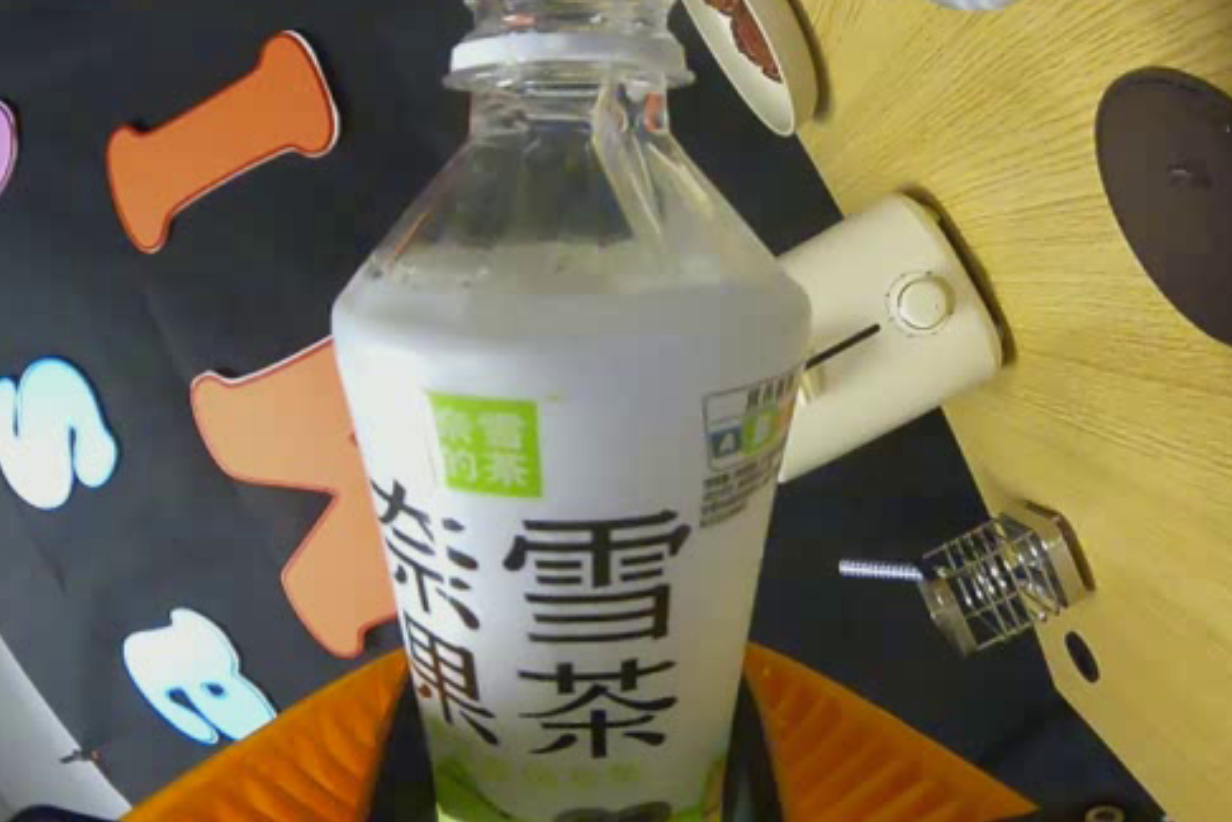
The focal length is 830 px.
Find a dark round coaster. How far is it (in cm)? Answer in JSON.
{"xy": [1195, 168], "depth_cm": 16.5}
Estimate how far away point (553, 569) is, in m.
0.084
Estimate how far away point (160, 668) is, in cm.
86.9
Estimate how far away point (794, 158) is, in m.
0.672
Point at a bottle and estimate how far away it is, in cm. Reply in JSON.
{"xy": [574, 308], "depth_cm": 7.7}
